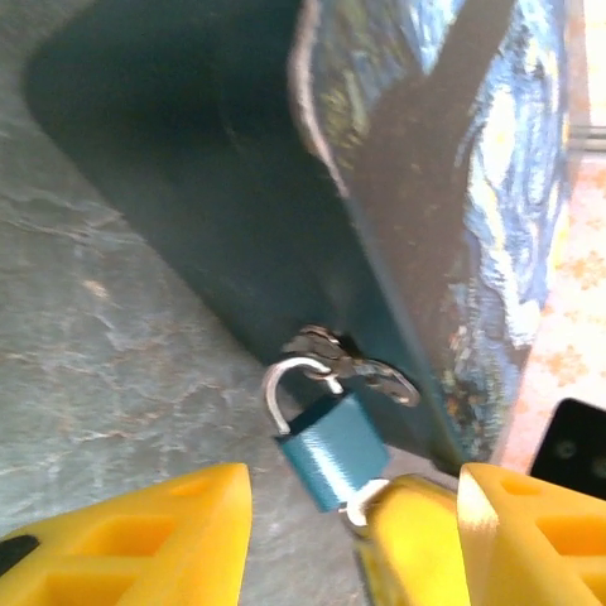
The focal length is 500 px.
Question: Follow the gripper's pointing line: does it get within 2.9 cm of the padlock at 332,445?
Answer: Yes

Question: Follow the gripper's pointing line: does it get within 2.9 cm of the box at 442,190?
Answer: No

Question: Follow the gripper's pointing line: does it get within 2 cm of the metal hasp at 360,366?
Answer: Yes

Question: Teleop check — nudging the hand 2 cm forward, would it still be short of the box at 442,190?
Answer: Yes

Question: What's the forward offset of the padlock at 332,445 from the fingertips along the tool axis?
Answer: 2.9 cm

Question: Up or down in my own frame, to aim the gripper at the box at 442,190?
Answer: Up

